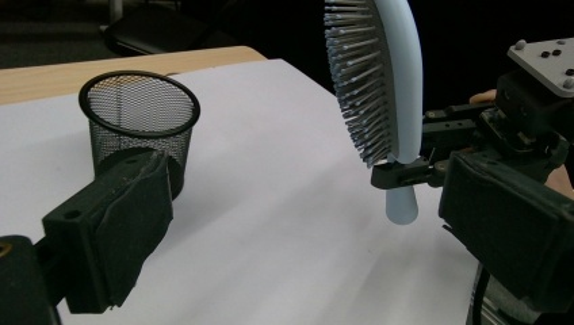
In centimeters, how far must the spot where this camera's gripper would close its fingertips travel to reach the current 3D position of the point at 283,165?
28.3

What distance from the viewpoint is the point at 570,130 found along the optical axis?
19.4 centimetres

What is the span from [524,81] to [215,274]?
27.9cm

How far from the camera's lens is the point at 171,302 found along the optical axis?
231 mm

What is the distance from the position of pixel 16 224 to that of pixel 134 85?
0.15 m

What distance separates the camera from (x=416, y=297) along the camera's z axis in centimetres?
31.7

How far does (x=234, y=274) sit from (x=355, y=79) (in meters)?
0.20

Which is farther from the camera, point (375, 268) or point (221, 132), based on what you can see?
point (221, 132)

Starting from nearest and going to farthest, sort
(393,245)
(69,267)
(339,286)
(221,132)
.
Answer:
(69,267) < (339,286) < (393,245) < (221,132)

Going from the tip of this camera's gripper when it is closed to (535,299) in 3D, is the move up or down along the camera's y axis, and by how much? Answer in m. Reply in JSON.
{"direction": "down", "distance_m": 0.029}

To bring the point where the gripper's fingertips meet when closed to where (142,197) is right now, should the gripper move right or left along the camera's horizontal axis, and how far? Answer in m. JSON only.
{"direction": "left", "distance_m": 0.047}

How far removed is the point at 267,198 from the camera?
344mm

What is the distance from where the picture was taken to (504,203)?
7.2 centimetres

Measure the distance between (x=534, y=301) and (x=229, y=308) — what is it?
8.81 inches

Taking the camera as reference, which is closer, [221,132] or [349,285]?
[349,285]

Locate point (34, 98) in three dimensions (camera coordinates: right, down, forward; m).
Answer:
(-0.305, -0.078, 0.352)

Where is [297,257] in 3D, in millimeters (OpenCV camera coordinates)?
(11, 97, 301)

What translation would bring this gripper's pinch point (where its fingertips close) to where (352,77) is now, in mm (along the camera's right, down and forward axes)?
(26, -48, 49)

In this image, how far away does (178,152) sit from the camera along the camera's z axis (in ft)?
0.82

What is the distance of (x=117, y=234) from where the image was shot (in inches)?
2.62

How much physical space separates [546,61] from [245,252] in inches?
10.72

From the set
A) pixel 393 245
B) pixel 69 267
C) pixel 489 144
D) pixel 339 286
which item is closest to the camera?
pixel 69 267

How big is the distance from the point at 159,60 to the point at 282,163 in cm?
30.3

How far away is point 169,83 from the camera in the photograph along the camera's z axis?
27.2cm

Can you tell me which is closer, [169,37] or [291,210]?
[291,210]

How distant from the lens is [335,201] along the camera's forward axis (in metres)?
0.38

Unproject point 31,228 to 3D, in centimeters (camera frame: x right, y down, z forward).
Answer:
(-20.4, 5.2, 23.3)
